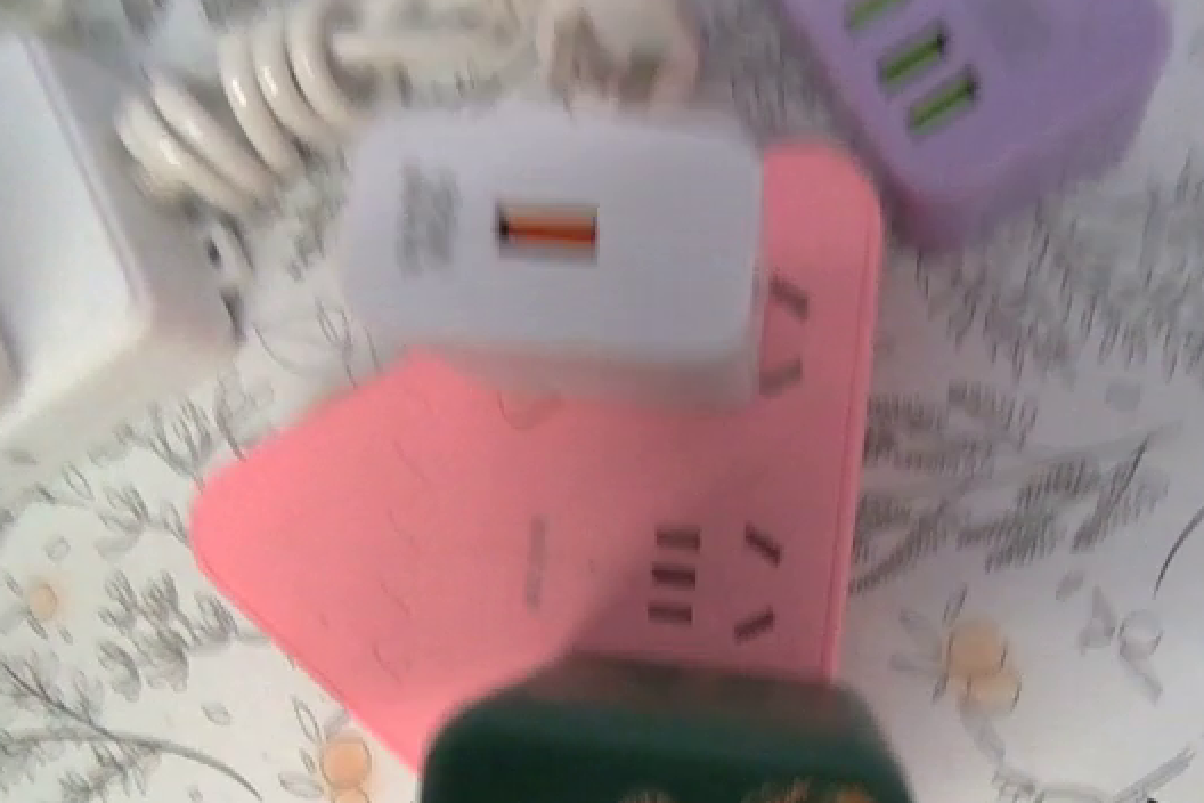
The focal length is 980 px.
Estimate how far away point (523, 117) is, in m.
0.116
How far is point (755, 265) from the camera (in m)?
0.115
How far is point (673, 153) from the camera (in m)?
0.115
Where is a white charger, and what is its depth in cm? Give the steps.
Position in the image: (552, 229)
Edges: (344, 238), (758, 264)
Apparent span = √((758 − 344)² + (264 − 238)²) = 415 px
Actual span ≈ 5.0 cm
Distance from the camera = focal length × actual span ÷ apparent span = 980 × 5.0 ÷ 415 = 11.8 cm
